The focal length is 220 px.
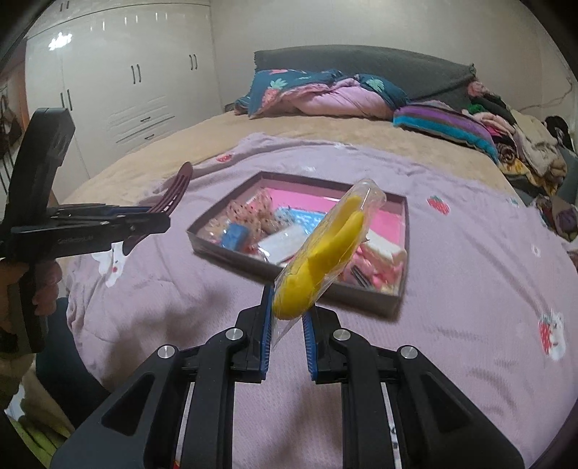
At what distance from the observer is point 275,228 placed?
32.8cm

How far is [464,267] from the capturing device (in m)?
0.254

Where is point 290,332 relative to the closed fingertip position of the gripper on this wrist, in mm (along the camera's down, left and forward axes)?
(66, -3, 93)

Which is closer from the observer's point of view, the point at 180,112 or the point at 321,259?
the point at 321,259

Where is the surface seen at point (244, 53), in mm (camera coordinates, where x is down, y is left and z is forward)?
(-2179, 512, 1932)

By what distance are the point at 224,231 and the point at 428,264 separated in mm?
305

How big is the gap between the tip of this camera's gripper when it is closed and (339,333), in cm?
5.7

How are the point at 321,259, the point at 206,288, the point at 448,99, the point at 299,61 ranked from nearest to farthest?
1. the point at 321,259
2. the point at 206,288
3. the point at 448,99
4. the point at 299,61

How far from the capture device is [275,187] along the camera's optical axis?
466 millimetres

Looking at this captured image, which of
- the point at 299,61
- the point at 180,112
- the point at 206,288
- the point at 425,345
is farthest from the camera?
the point at 180,112

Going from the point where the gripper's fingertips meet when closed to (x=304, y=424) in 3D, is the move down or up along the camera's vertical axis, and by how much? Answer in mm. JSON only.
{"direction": "down", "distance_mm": 132}

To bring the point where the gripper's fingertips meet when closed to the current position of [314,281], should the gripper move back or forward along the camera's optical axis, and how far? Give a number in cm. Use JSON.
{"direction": "back", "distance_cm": 4.5}

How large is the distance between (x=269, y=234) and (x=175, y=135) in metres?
1.263

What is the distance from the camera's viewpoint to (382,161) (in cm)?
55.1

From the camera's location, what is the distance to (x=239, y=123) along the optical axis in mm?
1203

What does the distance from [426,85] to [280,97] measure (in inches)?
51.11

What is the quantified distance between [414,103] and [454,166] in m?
0.635

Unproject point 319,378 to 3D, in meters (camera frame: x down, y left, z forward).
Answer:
(0.046, -0.011, 0.061)

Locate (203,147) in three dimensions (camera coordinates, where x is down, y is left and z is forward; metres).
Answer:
(-0.381, 0.352, 0.839)

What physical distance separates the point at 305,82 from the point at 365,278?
1.282m

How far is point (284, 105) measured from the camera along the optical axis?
1.210 m

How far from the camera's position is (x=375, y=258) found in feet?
0.840

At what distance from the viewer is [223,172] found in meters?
0.495

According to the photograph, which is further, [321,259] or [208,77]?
[208,77]

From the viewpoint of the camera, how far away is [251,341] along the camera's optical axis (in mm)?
75

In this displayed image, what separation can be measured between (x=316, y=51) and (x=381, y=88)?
3.638ft

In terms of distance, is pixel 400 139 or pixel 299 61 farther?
pixel 299 61
